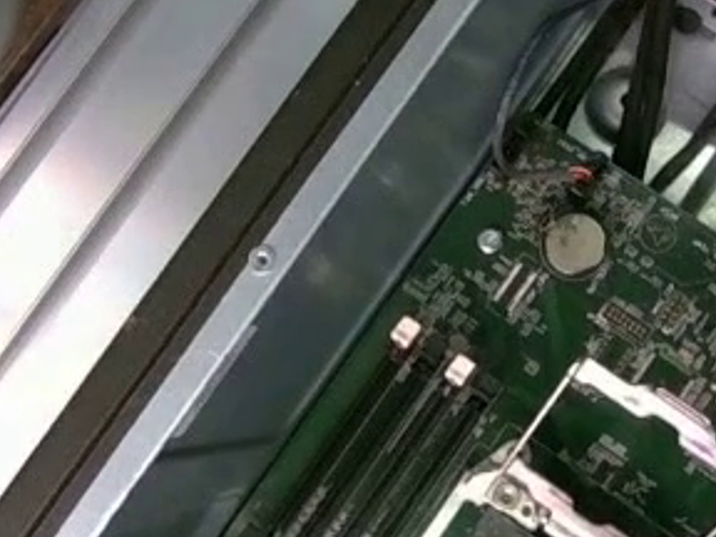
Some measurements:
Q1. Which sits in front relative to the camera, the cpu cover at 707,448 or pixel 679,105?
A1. the cpu cover at 707,448

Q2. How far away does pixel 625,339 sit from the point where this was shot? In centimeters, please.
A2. 31.0 centimeters

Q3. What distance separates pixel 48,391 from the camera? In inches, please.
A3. 14.5 inches

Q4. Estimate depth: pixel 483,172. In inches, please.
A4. 12.8 inches

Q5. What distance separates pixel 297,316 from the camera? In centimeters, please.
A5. 24.9 centimeters

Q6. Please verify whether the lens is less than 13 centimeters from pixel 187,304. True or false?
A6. false

